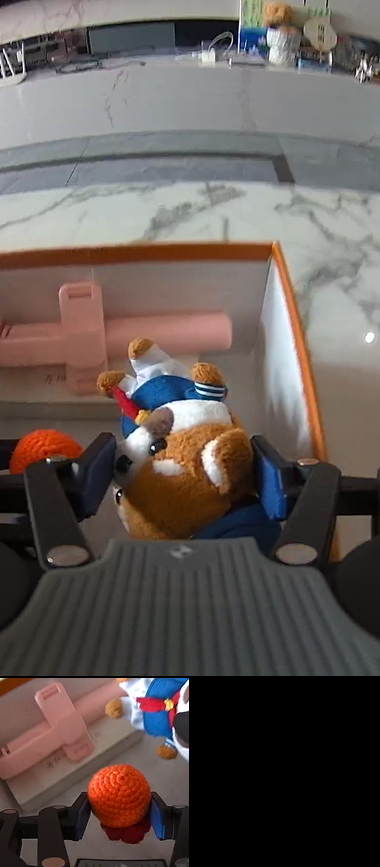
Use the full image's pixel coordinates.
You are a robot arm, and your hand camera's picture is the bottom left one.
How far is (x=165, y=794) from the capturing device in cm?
23.0

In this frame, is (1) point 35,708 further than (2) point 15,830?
Yes

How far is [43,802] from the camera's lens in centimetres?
23.4

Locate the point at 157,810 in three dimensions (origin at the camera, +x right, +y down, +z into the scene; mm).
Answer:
(32, 20, 113)

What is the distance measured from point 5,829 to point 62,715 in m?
0.14

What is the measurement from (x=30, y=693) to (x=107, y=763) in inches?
4.47

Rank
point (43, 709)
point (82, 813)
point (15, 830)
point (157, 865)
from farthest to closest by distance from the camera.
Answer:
point (43, 709), point (82, 813), point (15, 830), point (157, 865)

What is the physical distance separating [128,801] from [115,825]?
1.8cm

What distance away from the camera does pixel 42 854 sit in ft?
0.23

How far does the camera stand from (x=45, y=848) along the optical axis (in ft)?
0.24

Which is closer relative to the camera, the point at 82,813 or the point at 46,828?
the point at 46,828

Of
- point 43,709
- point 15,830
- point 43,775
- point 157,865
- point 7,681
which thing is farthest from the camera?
point 43,775

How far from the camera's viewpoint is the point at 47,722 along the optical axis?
0.691ft

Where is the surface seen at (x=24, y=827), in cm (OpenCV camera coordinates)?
(-3.2, 2.6, 9.8)

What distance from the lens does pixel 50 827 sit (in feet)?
0.30

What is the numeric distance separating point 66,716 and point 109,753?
63 mm

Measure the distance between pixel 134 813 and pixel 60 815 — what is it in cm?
4.3

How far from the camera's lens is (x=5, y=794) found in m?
0.20

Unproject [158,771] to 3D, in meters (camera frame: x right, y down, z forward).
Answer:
(0.070, 0.000, 0.241)

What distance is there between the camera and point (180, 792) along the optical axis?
0.750 ft

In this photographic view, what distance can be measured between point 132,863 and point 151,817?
0.07m

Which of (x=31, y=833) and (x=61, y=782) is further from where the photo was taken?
(x=61, y=782)

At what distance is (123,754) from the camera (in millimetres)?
254
